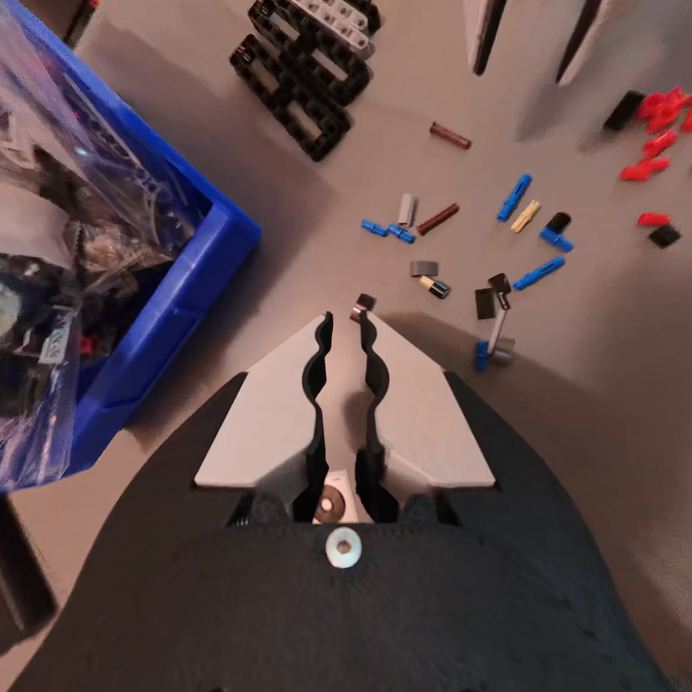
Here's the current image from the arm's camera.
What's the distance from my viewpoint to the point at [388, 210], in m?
~0.174 meters
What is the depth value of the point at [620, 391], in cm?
~13.8 centimeters
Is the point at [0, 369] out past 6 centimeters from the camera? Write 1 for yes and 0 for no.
1
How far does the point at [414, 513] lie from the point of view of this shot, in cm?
~5.7 centimeters
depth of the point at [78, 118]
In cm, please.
~10.1 centimeters
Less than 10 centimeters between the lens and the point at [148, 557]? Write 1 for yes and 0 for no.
1
